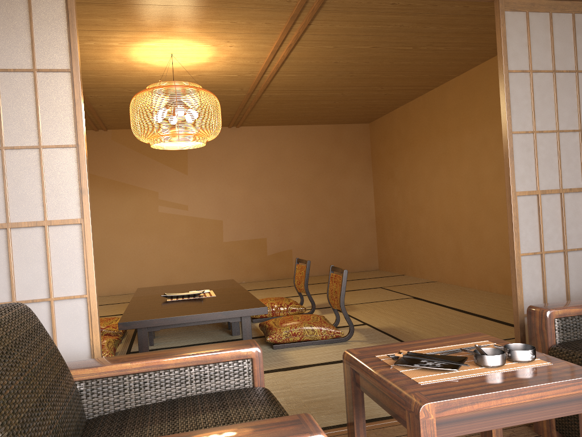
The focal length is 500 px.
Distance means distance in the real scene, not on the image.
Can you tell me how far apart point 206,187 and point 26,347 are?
676 cm

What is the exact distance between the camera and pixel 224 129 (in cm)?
801

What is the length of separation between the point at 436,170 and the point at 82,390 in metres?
5.72

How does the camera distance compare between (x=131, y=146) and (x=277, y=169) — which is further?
(x=277, y=169)

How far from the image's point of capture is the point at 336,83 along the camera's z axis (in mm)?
5891

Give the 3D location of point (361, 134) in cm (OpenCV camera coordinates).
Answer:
(119, -160, 854)

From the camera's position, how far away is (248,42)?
4347 millimetres

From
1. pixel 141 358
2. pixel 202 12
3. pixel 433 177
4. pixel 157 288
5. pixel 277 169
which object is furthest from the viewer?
pixel 277 169

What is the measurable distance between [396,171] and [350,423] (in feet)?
20.9

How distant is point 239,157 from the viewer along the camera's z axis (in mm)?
8068

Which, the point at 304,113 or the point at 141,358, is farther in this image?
the point at 304,113

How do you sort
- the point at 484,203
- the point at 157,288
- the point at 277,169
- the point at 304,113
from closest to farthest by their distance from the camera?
the point at 157,288 < the point at 484,203 < the point at 304,113 < the point at 277,169

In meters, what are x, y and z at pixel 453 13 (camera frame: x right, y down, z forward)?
(1.29, -1.71, 4.02)

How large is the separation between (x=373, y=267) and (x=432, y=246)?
6.29 ft

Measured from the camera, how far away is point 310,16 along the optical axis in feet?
12.6

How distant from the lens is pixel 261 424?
1041mm

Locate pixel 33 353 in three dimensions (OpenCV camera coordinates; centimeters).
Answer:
(-67, 33, 132)

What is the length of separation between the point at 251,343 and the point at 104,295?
254 inches

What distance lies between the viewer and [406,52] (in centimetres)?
491

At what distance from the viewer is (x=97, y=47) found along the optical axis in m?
4.22

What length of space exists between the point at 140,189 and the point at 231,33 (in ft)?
13.6

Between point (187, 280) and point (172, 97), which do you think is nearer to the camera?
point (172, 97)

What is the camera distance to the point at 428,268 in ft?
22.8
